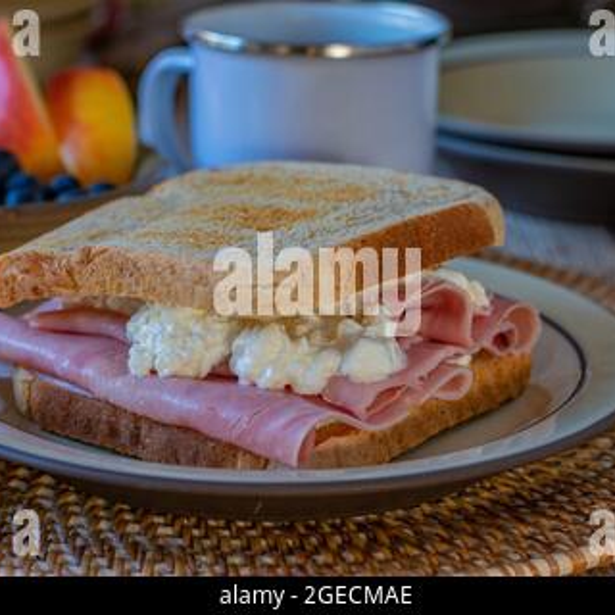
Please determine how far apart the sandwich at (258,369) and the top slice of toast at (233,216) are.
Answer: approx. 6.4 cm
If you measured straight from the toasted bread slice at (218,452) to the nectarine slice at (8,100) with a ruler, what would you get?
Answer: approx. 22.6 cm
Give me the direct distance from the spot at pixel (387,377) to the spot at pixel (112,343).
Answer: approx. 7.3 cm
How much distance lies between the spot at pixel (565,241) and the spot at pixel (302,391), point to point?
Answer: approx. 24.8 cm
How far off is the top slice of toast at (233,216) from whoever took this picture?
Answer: approx. 56.4 cm
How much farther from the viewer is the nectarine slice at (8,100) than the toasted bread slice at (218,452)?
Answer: approx. 18.7 cm
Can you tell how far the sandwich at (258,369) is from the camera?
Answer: approx. 51.4 cm
